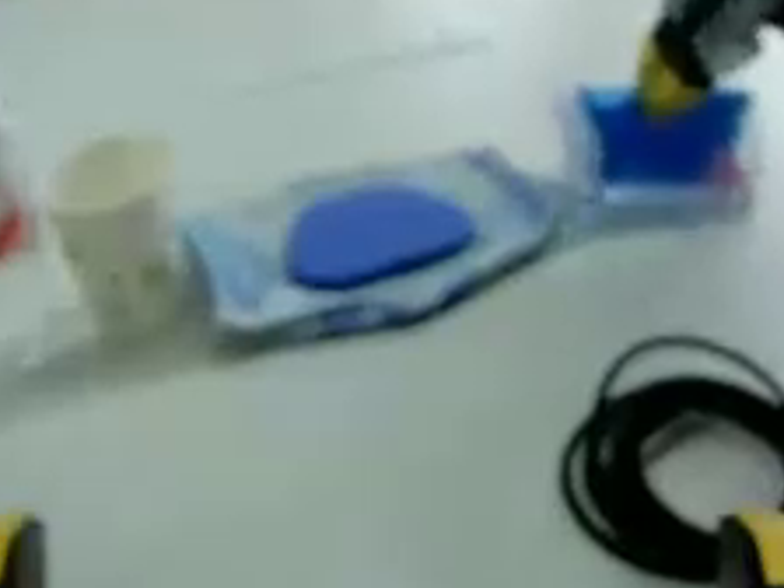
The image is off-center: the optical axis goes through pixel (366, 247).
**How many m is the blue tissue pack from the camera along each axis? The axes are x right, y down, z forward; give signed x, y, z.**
[0.183, -0.047, 0.445]

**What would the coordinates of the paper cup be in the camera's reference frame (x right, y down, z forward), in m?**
[-0.115, 0.007, 0.320]

